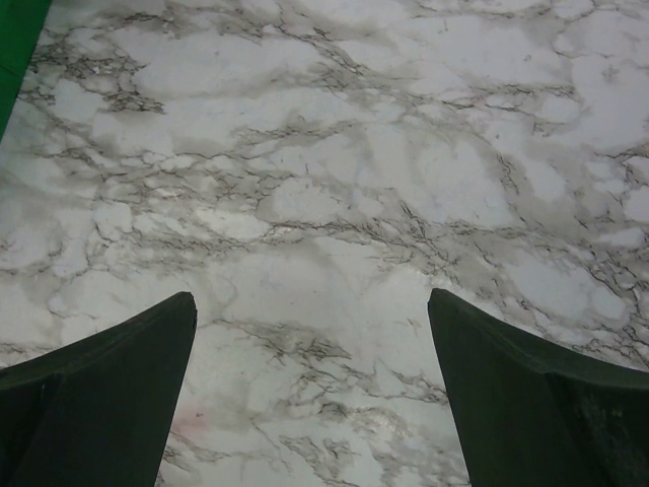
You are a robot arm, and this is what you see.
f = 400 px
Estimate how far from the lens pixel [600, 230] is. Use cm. about 36.8 cm
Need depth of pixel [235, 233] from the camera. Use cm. about 39.1 cm
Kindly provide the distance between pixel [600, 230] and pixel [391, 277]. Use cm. about 19.9 cm
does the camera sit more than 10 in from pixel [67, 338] yes
